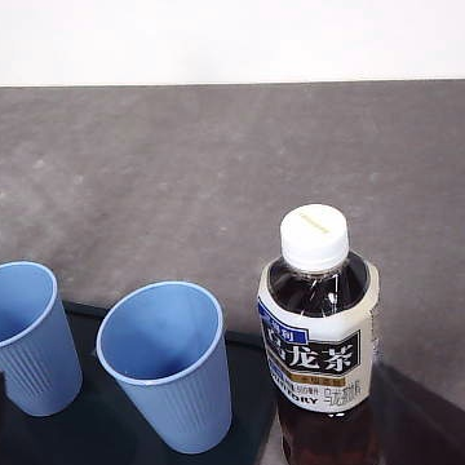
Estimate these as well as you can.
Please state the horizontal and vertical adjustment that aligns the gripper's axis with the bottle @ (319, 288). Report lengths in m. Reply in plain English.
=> The alignment correction needed for the bottle @ (319, 288) in the gripper frame is 0.061 metres to the right and 0.045 metres down.
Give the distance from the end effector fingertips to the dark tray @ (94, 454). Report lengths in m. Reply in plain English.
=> Measured from the fingertips, the dark tray is 0.337 metres away.
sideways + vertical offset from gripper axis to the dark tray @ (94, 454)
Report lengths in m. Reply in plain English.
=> Aligning the claw with the dark tray @ (94, 454) in the gripper frame takes 0.068 metres to the left and 0.227 metres down.
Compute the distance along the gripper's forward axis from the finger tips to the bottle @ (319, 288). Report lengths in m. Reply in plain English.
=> Measured along the approach axis, the fingertips are short of the bottle @ (319, 288) by 0.142 metres.
